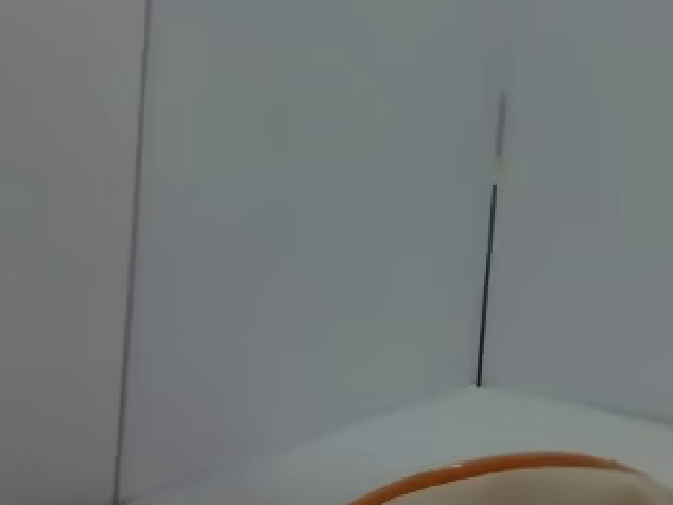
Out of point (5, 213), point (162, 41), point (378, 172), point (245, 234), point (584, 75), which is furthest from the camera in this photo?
point (584, 75)

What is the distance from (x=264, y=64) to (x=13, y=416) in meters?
0.248

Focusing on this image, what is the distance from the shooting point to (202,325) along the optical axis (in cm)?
68.9

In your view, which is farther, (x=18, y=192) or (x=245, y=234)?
(x=245, y=234)

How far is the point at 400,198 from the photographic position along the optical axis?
33.88 inches

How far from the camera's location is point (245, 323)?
2.373 ft

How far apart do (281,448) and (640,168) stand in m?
0.334

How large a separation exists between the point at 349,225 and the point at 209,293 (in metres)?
0.146

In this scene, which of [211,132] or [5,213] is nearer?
[5,213]

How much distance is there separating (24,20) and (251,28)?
0.180 m

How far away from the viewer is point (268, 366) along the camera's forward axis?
750 millimetres

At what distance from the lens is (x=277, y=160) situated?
729 millimetres

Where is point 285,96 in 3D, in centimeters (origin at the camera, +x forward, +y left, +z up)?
(73.0, 2.8, 8.8)

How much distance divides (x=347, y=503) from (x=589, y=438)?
0.784ft

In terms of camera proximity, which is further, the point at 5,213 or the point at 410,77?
the point at 410,77

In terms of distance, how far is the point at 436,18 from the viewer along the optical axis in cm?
87.1

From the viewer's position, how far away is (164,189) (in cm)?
64.5

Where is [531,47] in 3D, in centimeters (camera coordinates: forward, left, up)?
(95.8, -14.1, 15.0)

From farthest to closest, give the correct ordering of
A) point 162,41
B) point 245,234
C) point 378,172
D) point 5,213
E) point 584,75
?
point 584,75, point 378,172, point 245,234, point 162,41, point 5,213

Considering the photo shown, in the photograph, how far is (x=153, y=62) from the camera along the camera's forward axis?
2.042 ft

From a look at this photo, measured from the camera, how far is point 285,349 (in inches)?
30.06

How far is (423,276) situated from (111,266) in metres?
0.333

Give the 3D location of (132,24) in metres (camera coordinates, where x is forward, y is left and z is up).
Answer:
(0.601, 0.096, 0.108)
